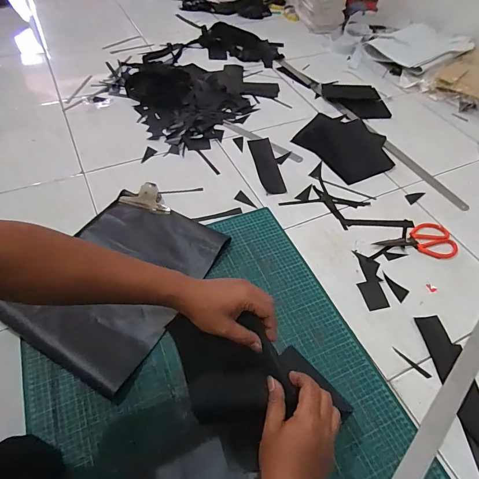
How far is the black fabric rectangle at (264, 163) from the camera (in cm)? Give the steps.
Opposite edges: (257, 139), (276, 194)
Physical span ≈ 17.2 cm
Span in the image = √((276 - 257)² + (194 - 139)²) = 58 px
Focal length ≈ 340 px
Depth = focal length × physical span / span in the image = 340 × 17.2 / 58 = 100.8 cm
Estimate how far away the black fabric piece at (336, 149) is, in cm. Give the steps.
Opposite edges: (316, 114), (390, 170)
Physical span ≈ 29.4 cm
Span in the image = √((390 - 316)² + (170 - 114)²) = 93 px
Depth = focal length × physical span / span in the image = 340 × 29.4 / 93 = 107.5 cm
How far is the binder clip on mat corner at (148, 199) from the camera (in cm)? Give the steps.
Opposite edges: (119, 197), (170, 212)
Physical span ≈ 13.6 cm
Span in the image = √((170 - 119)² + (212 - 197)²) = 53 px
Depth = focal length × physical span / span in the image = 340 × 13.6 / 53 = 87.2 cm
